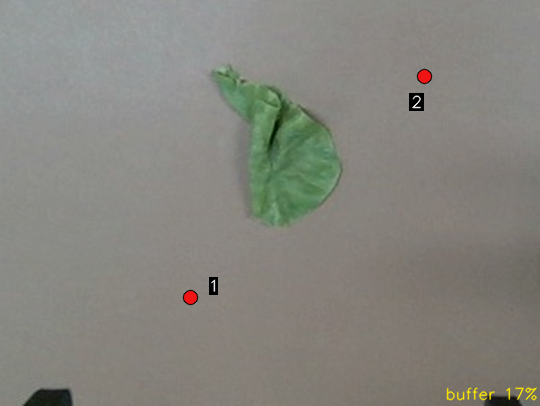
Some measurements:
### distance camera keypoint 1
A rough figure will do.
Keypoint 1 sits about 64 centimeters away.

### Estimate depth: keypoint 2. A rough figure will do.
Around 59 centimeters.

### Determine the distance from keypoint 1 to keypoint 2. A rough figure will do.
Roughly 29 centimeters in a straight line.

